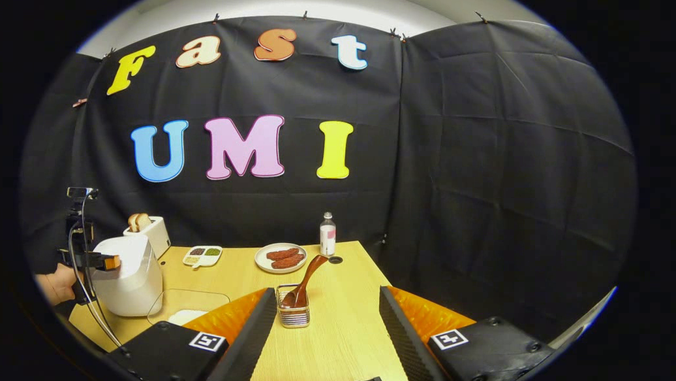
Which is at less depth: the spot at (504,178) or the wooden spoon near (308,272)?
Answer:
wooden spoon near (308,272)
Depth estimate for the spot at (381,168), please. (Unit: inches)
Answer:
41.2
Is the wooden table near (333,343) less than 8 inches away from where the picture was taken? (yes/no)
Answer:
No.
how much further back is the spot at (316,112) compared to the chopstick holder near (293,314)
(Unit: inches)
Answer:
19.9
